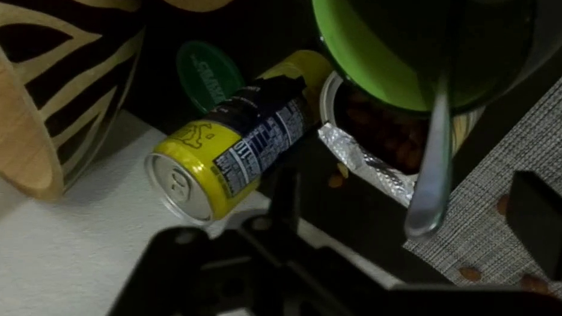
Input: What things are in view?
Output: Yellow can, green lid, green bowl, metal utensil, opened nut container, scattered nuts, striped container, woven mat, black gripper.
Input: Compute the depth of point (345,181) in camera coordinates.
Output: 15.9 inches, roughly.
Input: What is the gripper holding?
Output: The gripper doesn't appear to be holding anything.
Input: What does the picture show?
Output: A dim tabletop seen from above, with a yellow can lying on its side, an opened container of nuts, a green bowl, a metal utensil and a zebra-striped container.
